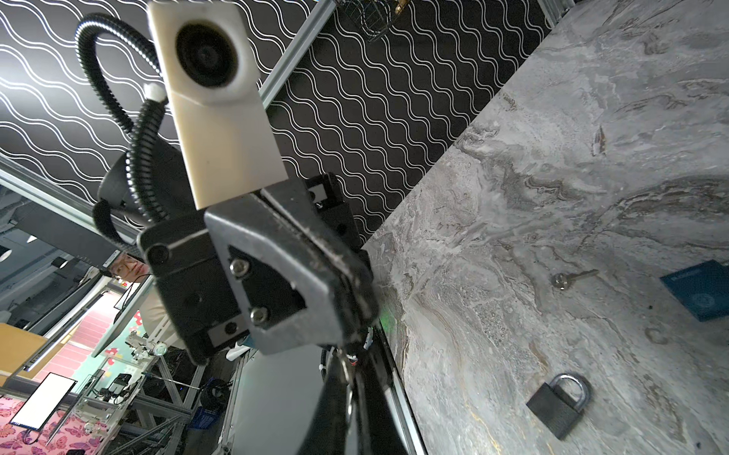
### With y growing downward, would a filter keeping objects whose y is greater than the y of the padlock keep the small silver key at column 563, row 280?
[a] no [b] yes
[a] no

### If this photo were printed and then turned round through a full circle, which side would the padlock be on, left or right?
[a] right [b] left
[a] right

